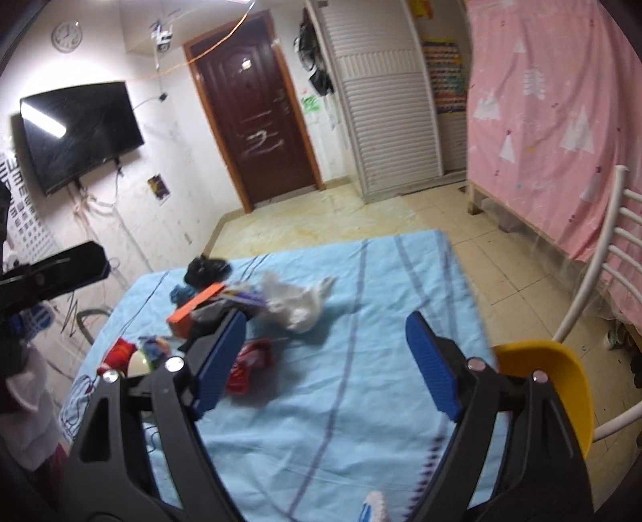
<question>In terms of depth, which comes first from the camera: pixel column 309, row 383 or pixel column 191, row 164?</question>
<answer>pixel column 309, row 383</answer>
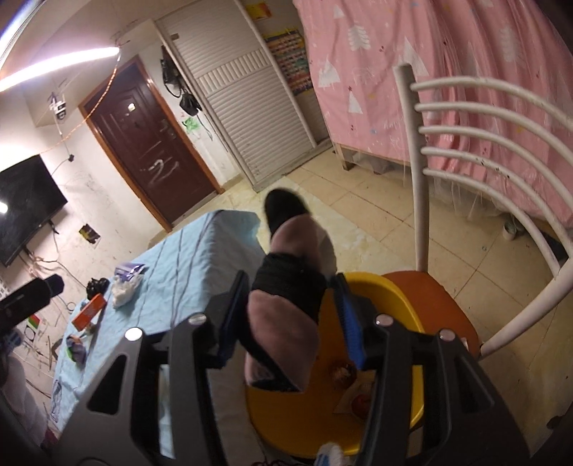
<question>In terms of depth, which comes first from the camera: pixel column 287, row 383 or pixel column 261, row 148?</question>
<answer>pixel column 287, row 383</answer>
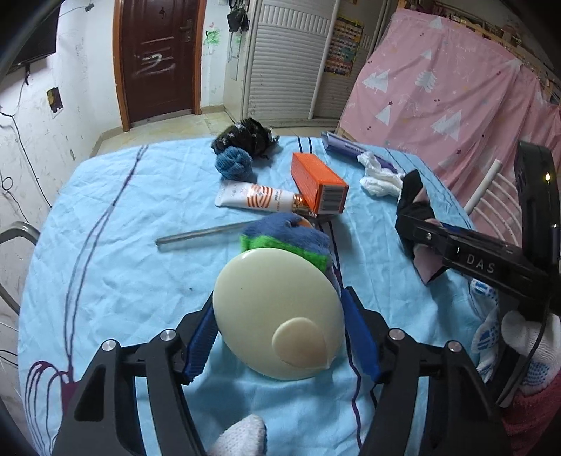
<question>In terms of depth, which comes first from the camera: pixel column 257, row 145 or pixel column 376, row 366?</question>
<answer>pixel column 376, row 366</answer>
